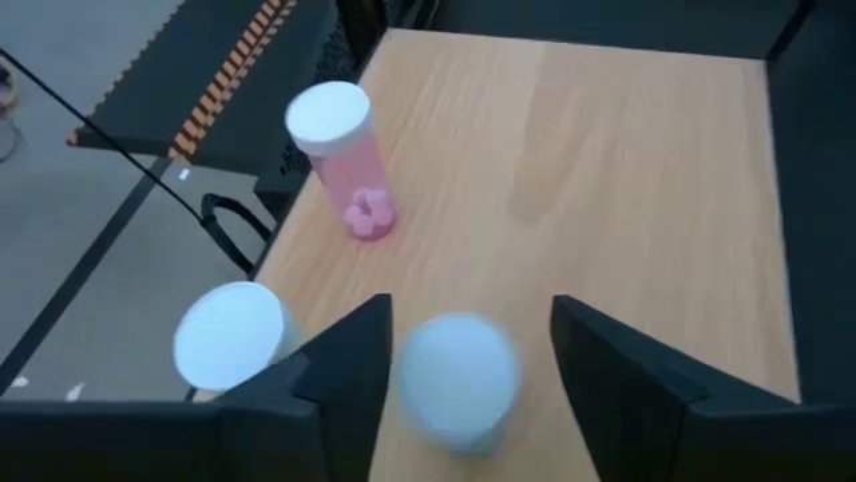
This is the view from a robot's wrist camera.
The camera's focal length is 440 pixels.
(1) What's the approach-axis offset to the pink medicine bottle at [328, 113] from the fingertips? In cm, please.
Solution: 4.4 centimeters more.
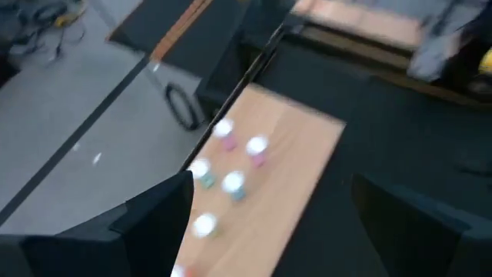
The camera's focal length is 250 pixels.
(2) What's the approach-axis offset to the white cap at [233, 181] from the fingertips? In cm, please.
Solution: 20.9 centimeters more.
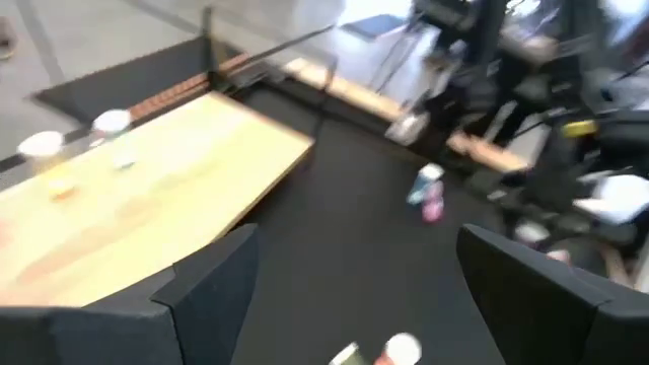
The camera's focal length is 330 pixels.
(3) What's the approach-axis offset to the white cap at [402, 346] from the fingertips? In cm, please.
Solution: 12.5 centimeters more.
